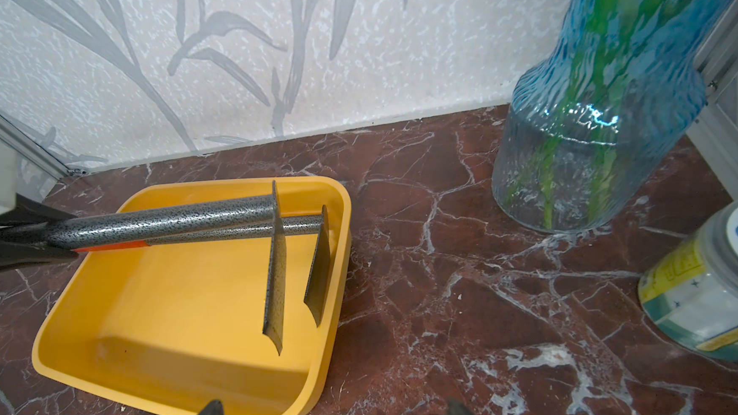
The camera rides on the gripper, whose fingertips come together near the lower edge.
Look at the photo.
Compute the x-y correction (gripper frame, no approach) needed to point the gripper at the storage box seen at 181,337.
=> 7.5 inches left / 6.4 inches down
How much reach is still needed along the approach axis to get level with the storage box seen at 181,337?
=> 8.3 inches
